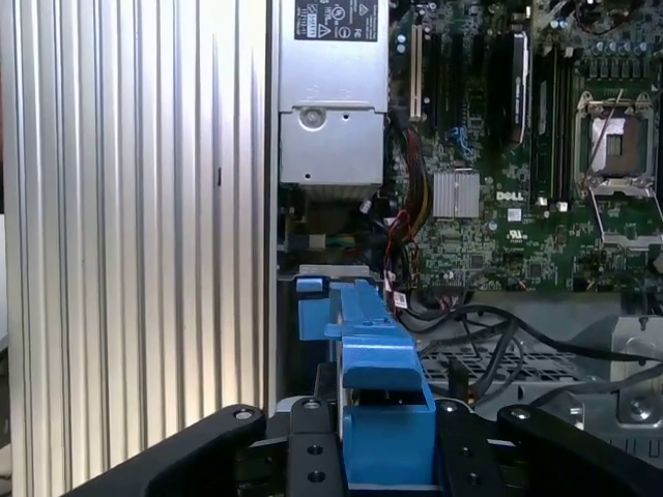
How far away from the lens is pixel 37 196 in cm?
41.3

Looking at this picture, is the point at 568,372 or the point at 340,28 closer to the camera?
the point at 340,28

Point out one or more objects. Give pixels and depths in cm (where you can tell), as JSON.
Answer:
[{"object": "blue carrier", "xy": [379, 415], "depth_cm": 10.3}, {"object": "loose cables", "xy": [486, 332]}]

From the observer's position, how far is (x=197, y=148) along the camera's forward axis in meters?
0.414

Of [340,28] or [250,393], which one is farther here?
[250,393]

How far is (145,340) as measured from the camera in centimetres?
41.7

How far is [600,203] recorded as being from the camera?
1.305ft

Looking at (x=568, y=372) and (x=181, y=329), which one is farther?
(x=181, y=329)

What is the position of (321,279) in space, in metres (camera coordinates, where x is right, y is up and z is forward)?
(-0.006, -0.016, 0.260)

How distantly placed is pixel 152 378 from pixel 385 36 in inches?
14.89

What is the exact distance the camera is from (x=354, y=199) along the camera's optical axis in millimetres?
343

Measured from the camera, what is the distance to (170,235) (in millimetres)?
416

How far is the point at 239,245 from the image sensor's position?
1.375 ft

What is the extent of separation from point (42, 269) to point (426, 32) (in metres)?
0.448

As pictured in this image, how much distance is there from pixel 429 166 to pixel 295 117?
7.31 inches

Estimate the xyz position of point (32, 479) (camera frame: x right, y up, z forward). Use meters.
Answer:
(-0.312, -0.236, 0.424)

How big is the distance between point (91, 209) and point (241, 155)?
0.531 ft

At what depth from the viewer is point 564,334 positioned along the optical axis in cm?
41.2
